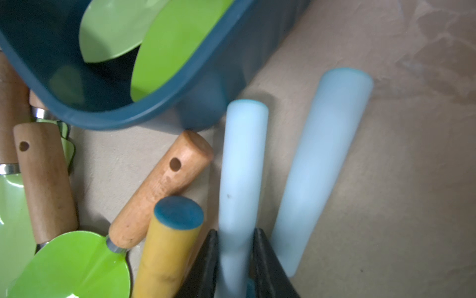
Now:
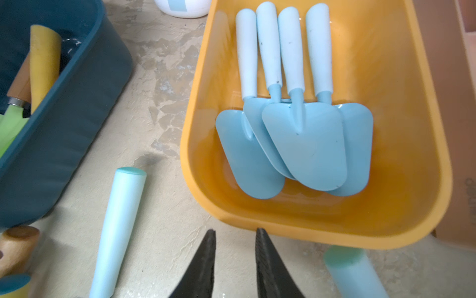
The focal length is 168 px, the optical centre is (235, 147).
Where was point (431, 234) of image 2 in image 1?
out of view
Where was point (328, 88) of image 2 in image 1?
out of view
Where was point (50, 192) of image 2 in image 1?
[233, 95]
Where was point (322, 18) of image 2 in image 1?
out of view
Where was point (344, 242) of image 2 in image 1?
out of view
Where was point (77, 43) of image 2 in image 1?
out of view
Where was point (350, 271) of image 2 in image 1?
out of view
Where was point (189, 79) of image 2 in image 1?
out of view
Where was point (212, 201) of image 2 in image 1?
out of view
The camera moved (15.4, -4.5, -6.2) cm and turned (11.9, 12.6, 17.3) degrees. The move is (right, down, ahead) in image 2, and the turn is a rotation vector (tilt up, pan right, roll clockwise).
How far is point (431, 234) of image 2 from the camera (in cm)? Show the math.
In image 1: out of view, so can't triangulate
Depth by eye ≈ 14.5 cm
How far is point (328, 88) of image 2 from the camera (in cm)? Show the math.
In image 1: out of view, so can't triangulate
Depth by eye ≈ 17.3 cm
